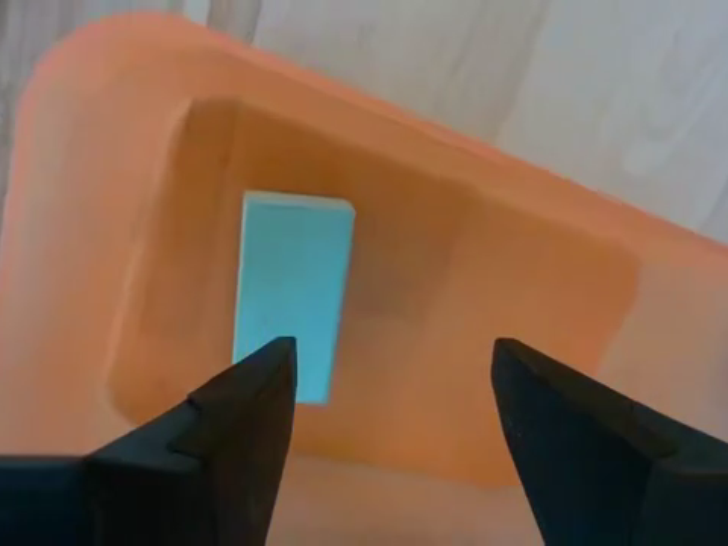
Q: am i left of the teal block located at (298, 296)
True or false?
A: False
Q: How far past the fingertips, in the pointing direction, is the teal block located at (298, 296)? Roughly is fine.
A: The teal block located at (298, 296) is 3 cm ahead.
